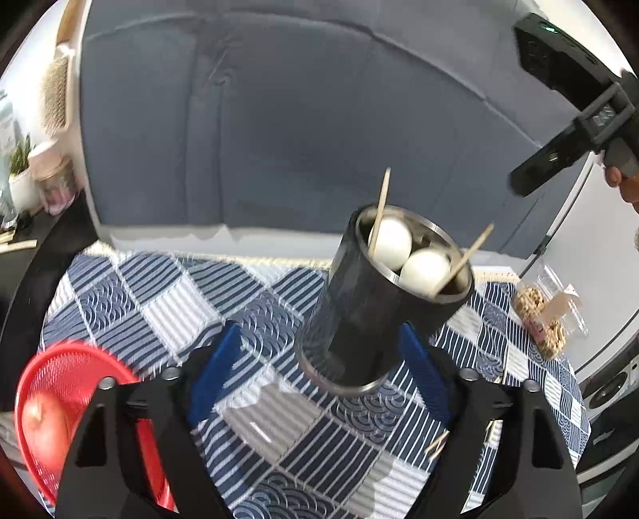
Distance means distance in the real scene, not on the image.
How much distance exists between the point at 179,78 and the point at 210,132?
90mm

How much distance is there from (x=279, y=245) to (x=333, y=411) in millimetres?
243

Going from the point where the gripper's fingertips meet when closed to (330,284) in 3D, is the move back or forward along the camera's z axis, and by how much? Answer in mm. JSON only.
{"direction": "forward", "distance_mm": 50}

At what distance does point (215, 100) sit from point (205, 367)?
0.962 feet

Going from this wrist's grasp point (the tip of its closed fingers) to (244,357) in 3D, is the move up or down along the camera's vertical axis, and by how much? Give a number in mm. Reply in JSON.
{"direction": "down", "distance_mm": 64}

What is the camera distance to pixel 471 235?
1.621 ft

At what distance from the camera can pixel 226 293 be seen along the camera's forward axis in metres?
0.275

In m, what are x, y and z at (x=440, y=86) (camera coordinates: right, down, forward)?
(0.173, -0.247, 0.252)

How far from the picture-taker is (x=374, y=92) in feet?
0.849

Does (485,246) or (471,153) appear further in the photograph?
(485,246)

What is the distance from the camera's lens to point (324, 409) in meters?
0.213

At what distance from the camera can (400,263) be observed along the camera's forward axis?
199 mm

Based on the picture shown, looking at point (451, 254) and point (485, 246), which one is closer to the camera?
point (451, 254)

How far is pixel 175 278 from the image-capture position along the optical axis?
0.863 feet

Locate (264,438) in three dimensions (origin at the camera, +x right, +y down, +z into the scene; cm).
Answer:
(-4.9, 16.1, 17.6)

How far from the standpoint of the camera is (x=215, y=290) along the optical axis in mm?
273

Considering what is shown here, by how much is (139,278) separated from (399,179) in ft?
1.315

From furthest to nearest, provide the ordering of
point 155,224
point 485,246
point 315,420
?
point 485,246 → point 155,224 → point 315,420

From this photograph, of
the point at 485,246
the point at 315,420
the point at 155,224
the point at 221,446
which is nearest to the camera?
the point at 221,446

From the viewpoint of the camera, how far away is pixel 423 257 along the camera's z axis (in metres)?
0.186

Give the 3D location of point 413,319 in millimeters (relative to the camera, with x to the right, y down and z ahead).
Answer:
(58, 36, 140)

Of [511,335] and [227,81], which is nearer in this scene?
[227,81]

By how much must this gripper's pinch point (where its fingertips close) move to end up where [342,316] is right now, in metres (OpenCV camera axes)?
(0.016, 0.005, 0.039)

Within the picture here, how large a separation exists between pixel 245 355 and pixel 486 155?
487mm

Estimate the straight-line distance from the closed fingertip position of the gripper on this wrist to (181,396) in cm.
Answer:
8.1

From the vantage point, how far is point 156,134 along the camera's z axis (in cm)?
24.2

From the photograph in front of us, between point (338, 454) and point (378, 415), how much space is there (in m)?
0.064
